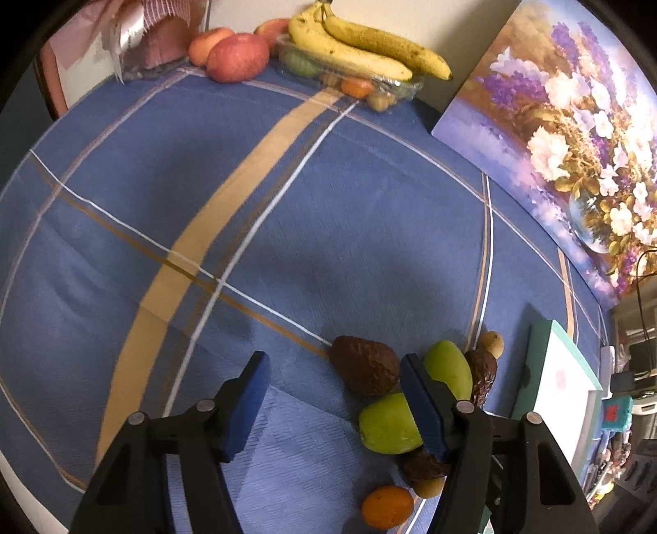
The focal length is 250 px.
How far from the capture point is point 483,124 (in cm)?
22.2

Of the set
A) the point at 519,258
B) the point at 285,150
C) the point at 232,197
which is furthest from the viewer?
the point at 519,258

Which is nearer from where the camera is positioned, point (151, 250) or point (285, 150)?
point (151, 250)

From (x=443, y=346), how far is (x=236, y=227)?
0.162 m

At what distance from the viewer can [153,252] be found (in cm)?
14.0

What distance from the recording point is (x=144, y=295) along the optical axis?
0.131 metres

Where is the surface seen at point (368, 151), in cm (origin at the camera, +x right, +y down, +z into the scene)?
(3.5, -13.2, 21.5)

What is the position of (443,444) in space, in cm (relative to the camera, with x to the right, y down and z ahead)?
(3.4, 4.7, 6.0)

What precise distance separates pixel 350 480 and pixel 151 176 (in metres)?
0.273

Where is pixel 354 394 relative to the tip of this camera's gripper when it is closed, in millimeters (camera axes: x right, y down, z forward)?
(14, 33, 20)

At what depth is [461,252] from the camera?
0.209 m

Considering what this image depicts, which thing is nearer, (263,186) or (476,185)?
(263,186)

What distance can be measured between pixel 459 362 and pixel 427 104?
37.9cm

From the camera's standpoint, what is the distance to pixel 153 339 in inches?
4.96

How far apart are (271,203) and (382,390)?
0.482ft

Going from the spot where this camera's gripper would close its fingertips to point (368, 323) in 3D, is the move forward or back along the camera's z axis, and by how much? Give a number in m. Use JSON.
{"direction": "forward", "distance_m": 0.036}

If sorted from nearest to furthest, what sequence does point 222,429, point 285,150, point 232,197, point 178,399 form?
point 222,429 < point 178,399 < point 232,197 < point 285,150

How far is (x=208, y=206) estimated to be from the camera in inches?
6.28

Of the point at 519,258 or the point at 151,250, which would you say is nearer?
the point at 151,250

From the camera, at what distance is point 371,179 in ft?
0.670

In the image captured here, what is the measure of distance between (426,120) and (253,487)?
1.420ft

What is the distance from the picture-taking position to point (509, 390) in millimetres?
186

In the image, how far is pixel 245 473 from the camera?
0.118m

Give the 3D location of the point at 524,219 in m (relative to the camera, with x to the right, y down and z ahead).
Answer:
(0.274, -0.099, 0.272)

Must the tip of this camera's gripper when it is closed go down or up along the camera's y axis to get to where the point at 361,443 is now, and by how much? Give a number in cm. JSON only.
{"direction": "down", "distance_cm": 6.6}

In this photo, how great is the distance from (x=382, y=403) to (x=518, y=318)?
187 mm

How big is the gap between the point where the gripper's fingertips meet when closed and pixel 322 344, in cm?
2.5
